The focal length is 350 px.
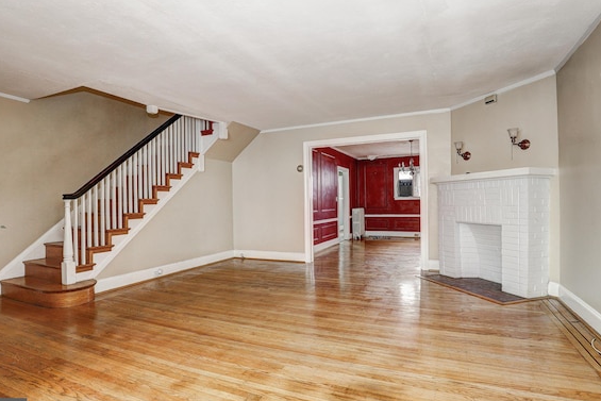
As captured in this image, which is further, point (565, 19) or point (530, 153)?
point (530, 153)

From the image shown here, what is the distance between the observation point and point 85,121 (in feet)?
17.4

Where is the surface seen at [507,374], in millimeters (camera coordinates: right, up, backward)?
(1329, -1118, -2261)

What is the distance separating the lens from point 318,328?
3.13 meters

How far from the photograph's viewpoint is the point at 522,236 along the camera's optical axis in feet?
12.8

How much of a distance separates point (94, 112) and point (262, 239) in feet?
11.8

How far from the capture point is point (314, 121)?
19.6ft

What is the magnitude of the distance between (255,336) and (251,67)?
8.40 feet

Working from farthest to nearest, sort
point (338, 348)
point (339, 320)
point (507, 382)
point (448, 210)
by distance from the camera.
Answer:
1. point (448, 210)
2. point (339, 320)
3. point (338, 348)
4. point (507, 382)

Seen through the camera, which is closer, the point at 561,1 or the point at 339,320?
the point at 561,1

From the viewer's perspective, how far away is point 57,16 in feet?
7.81

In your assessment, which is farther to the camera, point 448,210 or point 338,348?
point 448,210

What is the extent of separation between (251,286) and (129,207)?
2092mm

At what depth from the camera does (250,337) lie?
2.93 metres

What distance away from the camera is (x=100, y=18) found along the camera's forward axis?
7.96 ft

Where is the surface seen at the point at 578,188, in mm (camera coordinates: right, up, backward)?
(2679, 115, -3389)

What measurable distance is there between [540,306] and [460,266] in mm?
1258

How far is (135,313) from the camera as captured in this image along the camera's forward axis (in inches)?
141

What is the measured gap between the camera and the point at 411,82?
4041 millimetres

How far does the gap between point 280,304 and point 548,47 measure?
365 centimetres

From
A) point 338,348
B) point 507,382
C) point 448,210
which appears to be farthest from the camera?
point 448,210

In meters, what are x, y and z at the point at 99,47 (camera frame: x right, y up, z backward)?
(-1.72, 1.31, -2.89)

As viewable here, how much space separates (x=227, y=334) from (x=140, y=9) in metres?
2.60
